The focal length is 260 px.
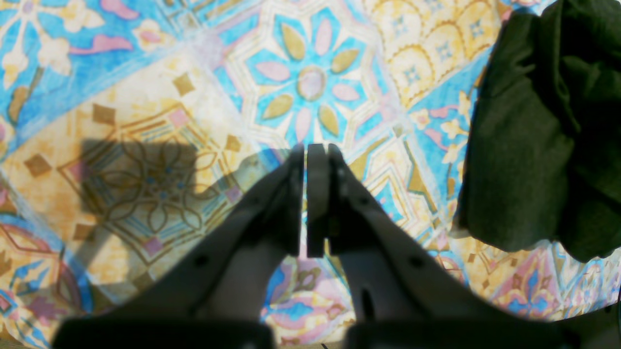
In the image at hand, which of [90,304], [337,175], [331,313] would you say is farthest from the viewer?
[331,313]

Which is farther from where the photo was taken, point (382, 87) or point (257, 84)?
point (382, 87)

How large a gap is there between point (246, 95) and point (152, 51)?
0.139ft

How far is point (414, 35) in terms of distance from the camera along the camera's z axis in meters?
0.155

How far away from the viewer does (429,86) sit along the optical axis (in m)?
0.165

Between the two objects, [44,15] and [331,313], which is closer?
[44,15]

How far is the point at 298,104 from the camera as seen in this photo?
0.455ft

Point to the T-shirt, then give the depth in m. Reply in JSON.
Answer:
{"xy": [534, 136], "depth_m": 0.181}

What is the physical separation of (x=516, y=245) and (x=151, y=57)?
0.812ft

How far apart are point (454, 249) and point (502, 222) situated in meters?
0.038

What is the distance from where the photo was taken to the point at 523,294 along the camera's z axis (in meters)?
0.239

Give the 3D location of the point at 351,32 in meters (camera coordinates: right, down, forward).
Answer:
(0.020, -0.078, 0.142)

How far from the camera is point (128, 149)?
0.381 feet

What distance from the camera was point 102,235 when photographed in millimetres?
118

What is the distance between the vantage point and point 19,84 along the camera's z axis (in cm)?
10.0

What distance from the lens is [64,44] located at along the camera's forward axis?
103 mm

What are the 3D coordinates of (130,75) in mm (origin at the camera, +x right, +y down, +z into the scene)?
(-79, -43, 111)

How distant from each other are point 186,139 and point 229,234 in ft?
0.237
